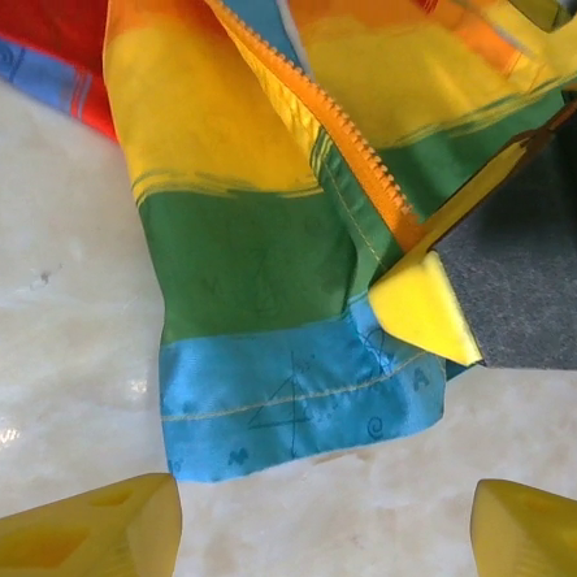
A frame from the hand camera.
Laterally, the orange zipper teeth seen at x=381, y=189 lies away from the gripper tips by 1.6 centimetres right.
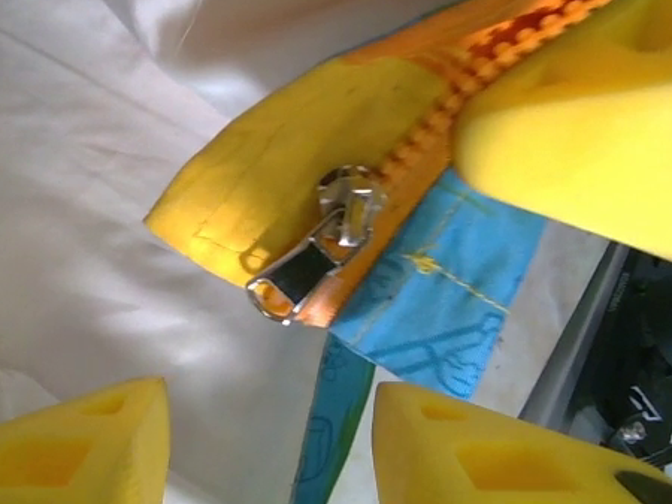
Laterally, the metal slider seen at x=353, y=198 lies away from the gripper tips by 1.2 centimetres right.
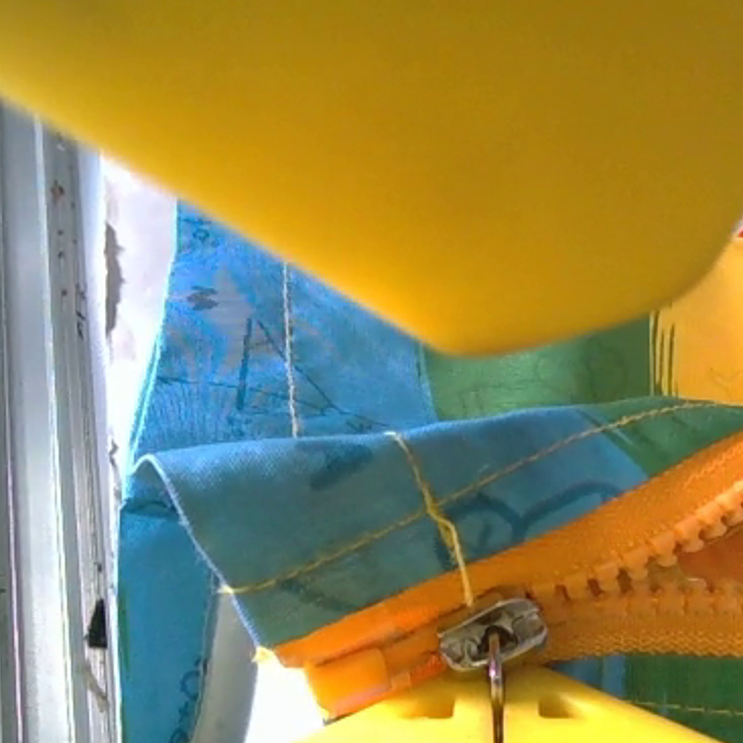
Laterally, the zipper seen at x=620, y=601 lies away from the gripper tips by 1.5 centimetres right.
